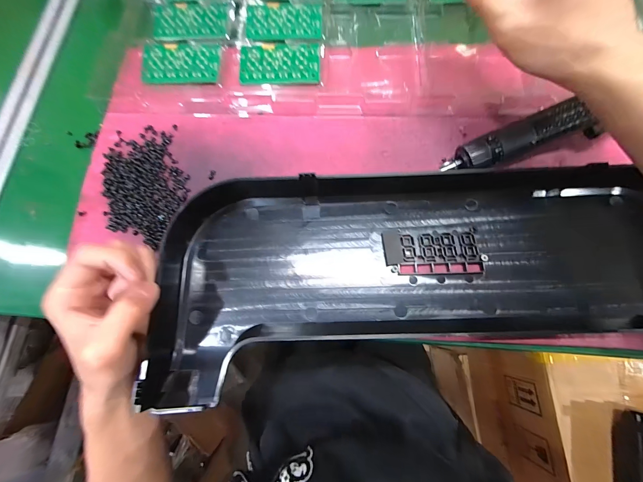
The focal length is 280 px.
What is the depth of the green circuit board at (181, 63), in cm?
33.0
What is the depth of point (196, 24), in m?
0.344
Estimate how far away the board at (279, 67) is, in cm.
32.3
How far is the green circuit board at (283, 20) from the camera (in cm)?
34.4
